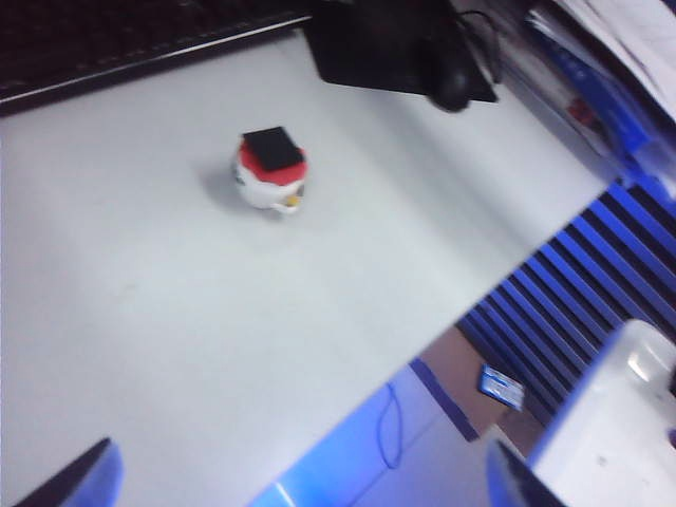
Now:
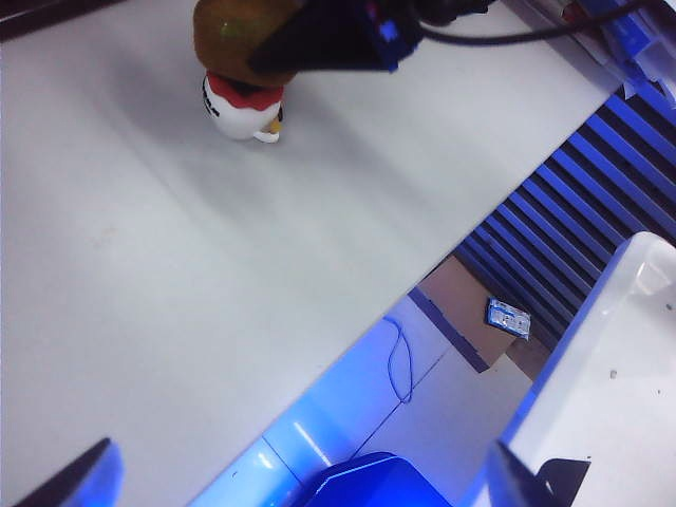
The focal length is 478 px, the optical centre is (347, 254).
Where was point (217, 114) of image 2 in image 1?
[242, 184]
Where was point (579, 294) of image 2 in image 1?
[574, 370]
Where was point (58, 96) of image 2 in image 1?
[97, 155]
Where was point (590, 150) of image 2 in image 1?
[591, 232]
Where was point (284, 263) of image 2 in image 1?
[290, 328]
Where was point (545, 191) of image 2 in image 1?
[546, 268]
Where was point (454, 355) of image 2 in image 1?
[446, 423]
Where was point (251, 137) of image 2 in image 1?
[272, 208]
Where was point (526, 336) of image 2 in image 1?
[518, 407]
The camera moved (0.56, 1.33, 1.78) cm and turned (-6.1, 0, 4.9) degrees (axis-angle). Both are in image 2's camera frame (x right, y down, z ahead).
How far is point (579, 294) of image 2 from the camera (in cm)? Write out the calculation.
Match in image 1: (574, 370)
Lens distortion: small
Corrected for the turn = (574, 370) rotated by (6.1, 0, -4.9) degrees = (577, 298)
Shift in y = 298 - 294 = 4 px, too small to triangulate
Depth by eye ≈ 117.5 cm
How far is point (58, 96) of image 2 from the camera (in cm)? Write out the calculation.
Match in image 1: (97, 155)
Lens distortion: small
Corrected for the turn = (97, 155) rotated by (6.1, 0, -4.9) degrees = (81, 123)
Shift in y = 123 - 96 = 27 px
Pixels from centre = 123 - 254 = -131 px
Depth = (focal length × move down - pixels from centre × move ahead) / shift = (478 × 1.33 - (-131) × 1.78) / 27 = (635.74 - (-233.18)) / 27 = 868.92 / 27 = 32.2 cm
